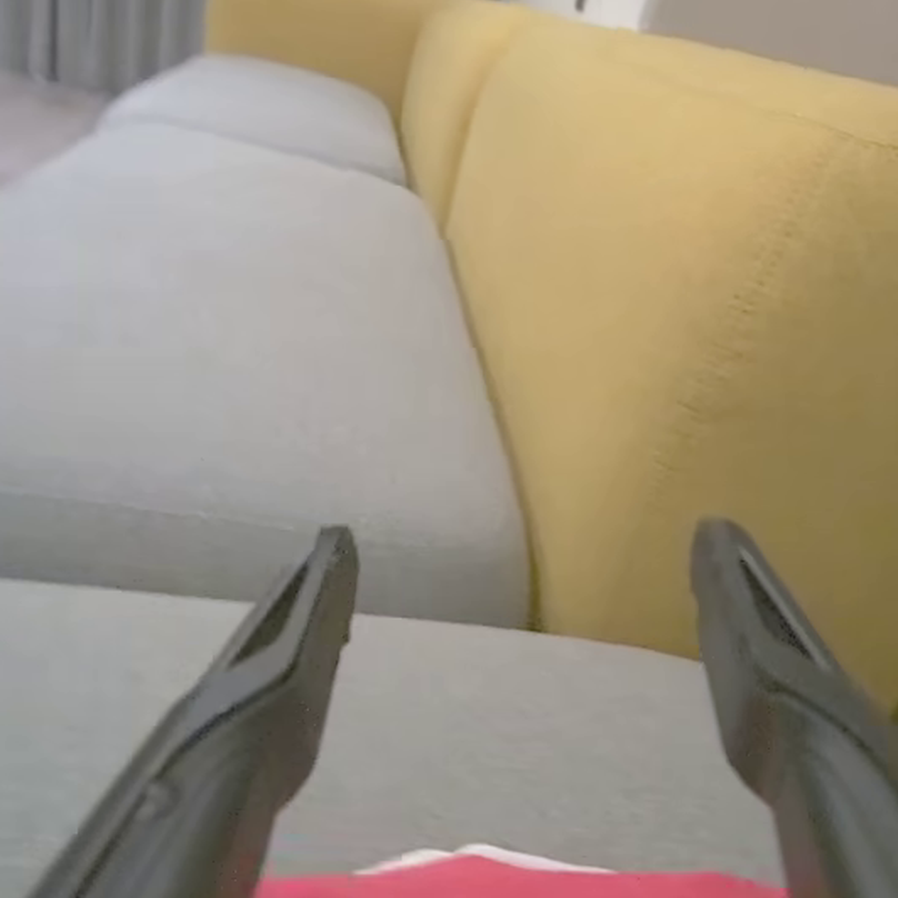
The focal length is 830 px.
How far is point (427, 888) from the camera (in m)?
0.22
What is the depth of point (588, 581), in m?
0.59
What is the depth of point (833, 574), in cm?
55.9
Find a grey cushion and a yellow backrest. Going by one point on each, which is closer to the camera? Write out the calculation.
Grey cushion: pixel (198, 100), depth ≈ 159.6 cm
Yellow backrest: pixel (799, 277), depth ≈ 46.7 cm
Compare the depths: 46.7 < 159.6
Answer: yellow backrest
